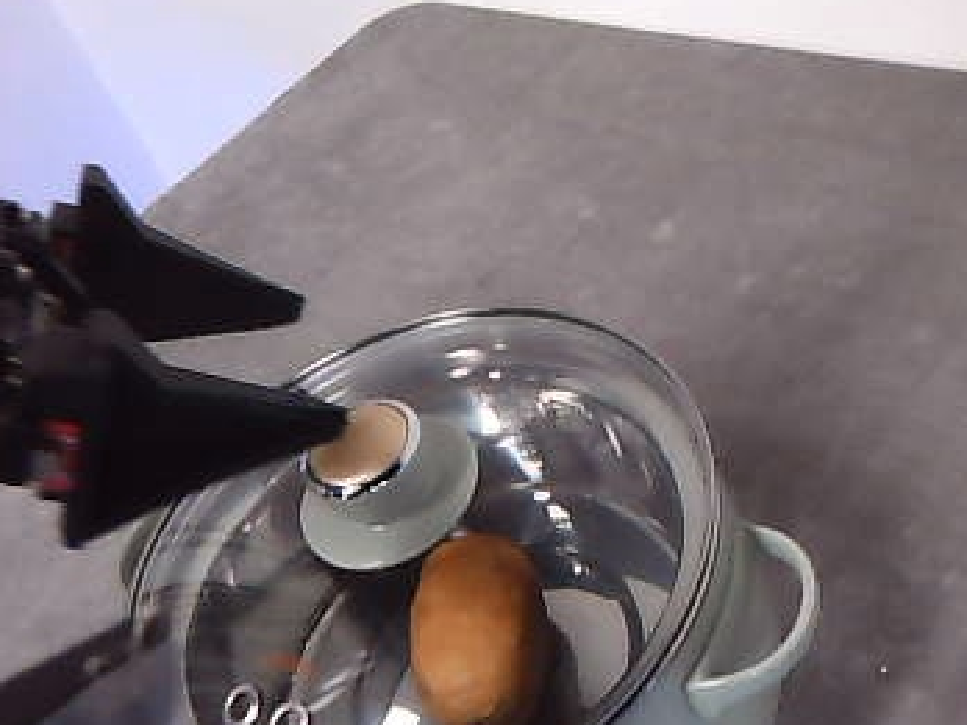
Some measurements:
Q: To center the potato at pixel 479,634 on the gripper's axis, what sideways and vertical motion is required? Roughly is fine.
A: Shift 2in left and 7in down.
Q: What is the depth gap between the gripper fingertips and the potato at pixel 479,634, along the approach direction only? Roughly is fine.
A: Close to 12in.
